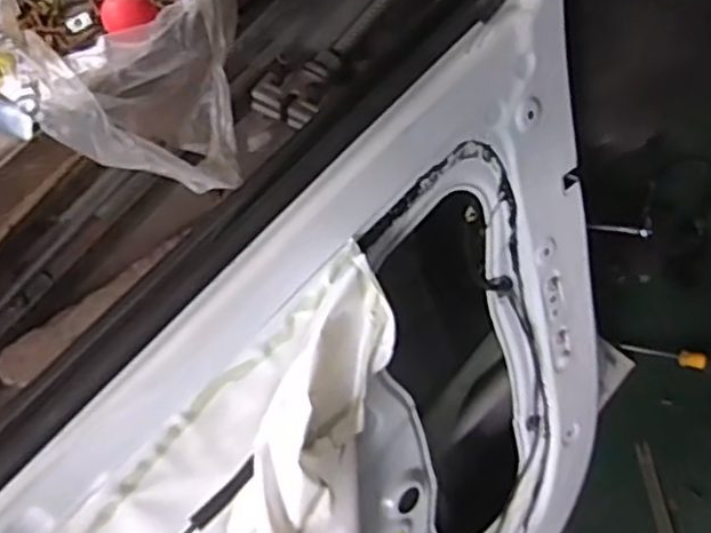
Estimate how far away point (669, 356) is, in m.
1.183
